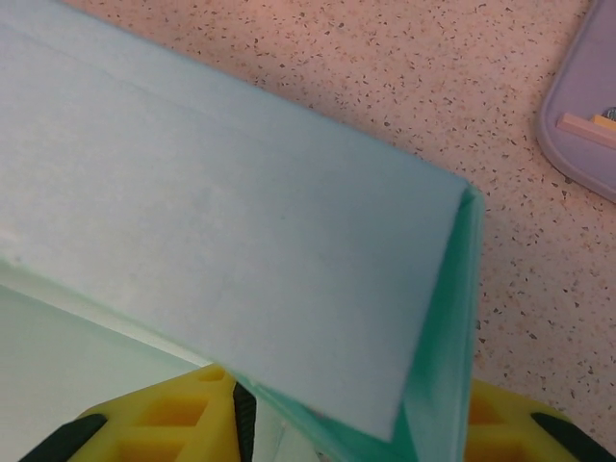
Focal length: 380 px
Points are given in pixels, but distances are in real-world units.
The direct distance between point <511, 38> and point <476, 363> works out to 21 cm.
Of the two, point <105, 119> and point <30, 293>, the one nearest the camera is point <105, 119>.
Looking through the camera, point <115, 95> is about 7 cm away.
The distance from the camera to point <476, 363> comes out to 18 cm.
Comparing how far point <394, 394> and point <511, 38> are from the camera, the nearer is point <394, 394>.
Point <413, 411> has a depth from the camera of 6 cm.
